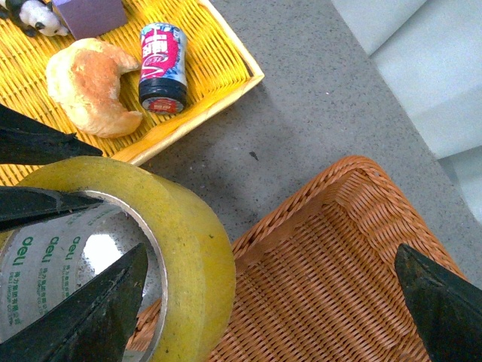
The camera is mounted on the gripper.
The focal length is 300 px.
Along the direction of approach, how far does the brown wicker basket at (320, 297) lie ahead of the tips?
(a) 224 mm
(b) 141 mm
(b)

How far across, left or right, is the tape from the jaws?
(a) right: 28 mm
(b) left: 28 mm
(b)

how much do we translate the arm in the plane normal to the approach direction to target the brown wicker basket
(a) left: 76 mm, down: 194 mm
(b) right: 76 mm, up: 194 mm
(c) right: 76 mm, down: 194 mm
(d) left: 76 mm, up: 194 mm
(c)

How much more must the gripper move forward for its fingers to be level with the tape?
10 mm.

